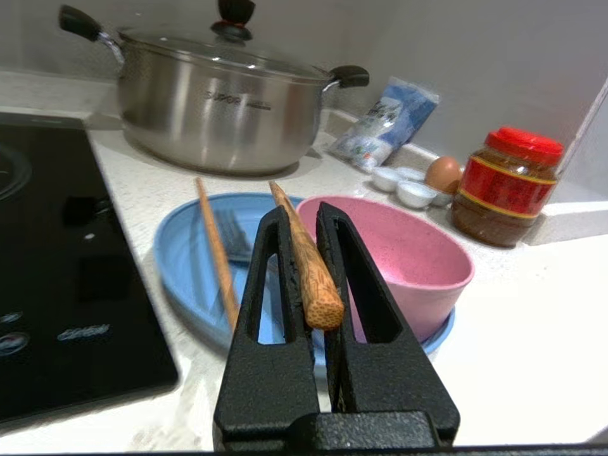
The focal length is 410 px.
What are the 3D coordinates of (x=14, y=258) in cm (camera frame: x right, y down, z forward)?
(-17.2, 1.8, 23.1)

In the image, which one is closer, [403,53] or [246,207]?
[246,207]

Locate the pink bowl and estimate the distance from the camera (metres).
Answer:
[407,253], 0.297 metres

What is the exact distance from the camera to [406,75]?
65.3cm

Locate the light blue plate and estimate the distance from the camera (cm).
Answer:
(186, 253), 27.4 cm

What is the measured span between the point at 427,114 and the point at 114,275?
51.3cm

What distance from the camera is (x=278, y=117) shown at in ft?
1.415

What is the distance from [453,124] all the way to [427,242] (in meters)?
0.360

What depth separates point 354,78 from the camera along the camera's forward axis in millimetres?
538

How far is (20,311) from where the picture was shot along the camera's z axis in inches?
7.70

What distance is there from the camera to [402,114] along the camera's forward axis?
614mm

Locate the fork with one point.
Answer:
(234,234)

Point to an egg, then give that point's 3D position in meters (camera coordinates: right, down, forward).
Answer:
(442, 171), at (0.167, -0.069, 0.521)

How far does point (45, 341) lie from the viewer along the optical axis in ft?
0.601

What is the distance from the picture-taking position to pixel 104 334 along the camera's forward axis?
0.196m

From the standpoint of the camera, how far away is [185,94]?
0.396 metres

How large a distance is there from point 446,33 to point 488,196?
0.947 feet

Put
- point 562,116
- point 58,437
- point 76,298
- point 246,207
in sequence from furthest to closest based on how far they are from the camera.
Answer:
point 562,116, point 246,207, point 76,298, point 58,437

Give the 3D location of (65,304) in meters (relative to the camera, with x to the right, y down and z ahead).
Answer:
(-0.126, 0.041, 0.208)

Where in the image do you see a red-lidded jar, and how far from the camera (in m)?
[506, 186], 0.426 m

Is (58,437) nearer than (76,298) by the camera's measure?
Yes

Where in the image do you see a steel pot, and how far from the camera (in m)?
[217, 107], 0.402 m

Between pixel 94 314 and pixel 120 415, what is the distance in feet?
0.204
